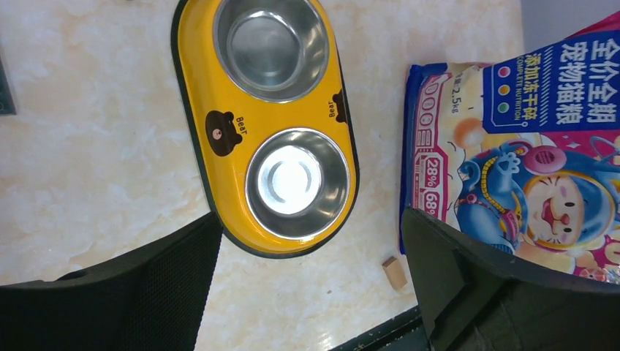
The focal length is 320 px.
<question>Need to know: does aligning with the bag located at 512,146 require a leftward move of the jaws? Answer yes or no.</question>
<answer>No.</answer>
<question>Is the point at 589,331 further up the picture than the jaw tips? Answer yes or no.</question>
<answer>No.</answer>
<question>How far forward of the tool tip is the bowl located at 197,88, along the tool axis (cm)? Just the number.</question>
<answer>22.4</answer>
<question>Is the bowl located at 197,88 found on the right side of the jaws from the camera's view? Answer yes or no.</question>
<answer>No.</answer>
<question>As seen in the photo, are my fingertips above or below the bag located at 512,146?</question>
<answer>Below.</answer>
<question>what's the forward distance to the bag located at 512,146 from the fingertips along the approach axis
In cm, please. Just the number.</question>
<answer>15.9</answer>
